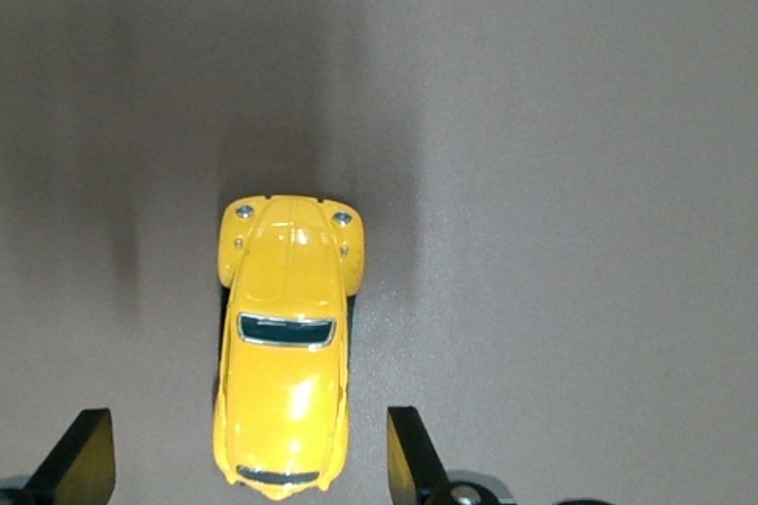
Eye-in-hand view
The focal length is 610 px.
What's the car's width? 37 millimeters
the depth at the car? 172 millimeters
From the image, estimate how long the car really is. 91 millimeters
